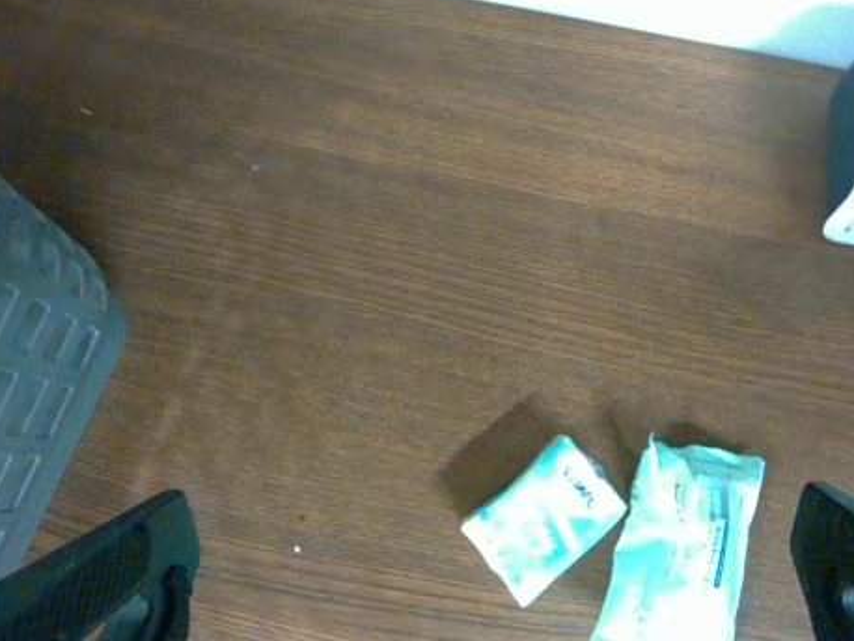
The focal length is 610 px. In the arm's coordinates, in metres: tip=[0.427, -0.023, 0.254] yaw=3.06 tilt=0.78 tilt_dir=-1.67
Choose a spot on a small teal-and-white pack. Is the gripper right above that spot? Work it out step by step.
Small teal-and-white pack: at (545, 520)
Where the gripper would land: (485, 513)
Error right in the image: about 0.031 m
Error up in the image: about -0.003 m
Image right, in the arm's axes = (cos(yaw), sin(yaw)) = (cos(3.06), sin(3.06)) = (-0.997, 0.082)
Image up, in the arm's axes = (-sin(yaw), cos(yaw)) = (-0.082, -0.997)
Move = error right * image right + error up * image up = 0.031 * (-0.997, 0.082) + (-0.003) * (-0.082, -0.997) = (-0.031, 0.006) m
Target = tip + move = (0.427, -0.023) + (-0.031, 0.006) = (0.396, -0.017) m
Length of the move = sqrt((-0.031)^2 + 0.006^2) = 0.032 m
Lined up (within 0.02 m)? 0.032 >= 0.02, so no
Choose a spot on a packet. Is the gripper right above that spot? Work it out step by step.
Packet: at (674, 593)
Where the gripper would land: (485, 513)
Error right in the image: about 0.095 m
Error up in the image: about -0.037 m
Image right, in the arm's axes = (cos(yaw), sin(yaw)) = (cos(3.06), sin(3.06)) = (-0.997, 0.082)
Image up, in the arm's axes = (-sin(yaw), cos(yaw)) = (-0.082, -0.997)
Move = error right * image right + error up * image up = 0.095 * (-0.997, 0.082) + (-0.037) * (-0.082, -0.997) = (-0.092, 0.045) m
Target = tip + move = (0.427, -0.023) + (-0.092, 0.045) = (0.335, 0.022) m
Length of the move = sqrt((-0.092)^2 + 0.045^2) = 0.102 m
Lined up (within 0.02 m)? 0.102 >= 0.02, so no
